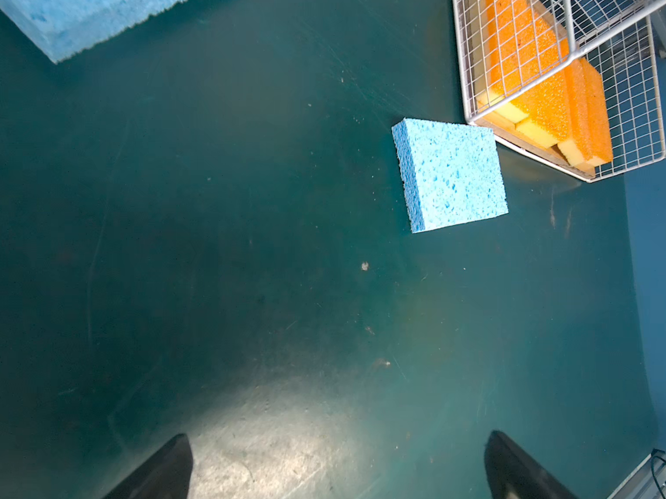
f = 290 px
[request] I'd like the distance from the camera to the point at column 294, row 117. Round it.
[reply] The camera is 0.18 metres from the point at column 294, row 117.
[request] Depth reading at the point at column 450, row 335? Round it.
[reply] It's 0.22 metres away.
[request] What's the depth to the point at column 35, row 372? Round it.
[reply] Roughly 0.10 metres.
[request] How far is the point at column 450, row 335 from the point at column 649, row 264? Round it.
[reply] That's roughly 0.54 metres.
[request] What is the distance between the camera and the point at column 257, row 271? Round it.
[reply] 0.15 metres.
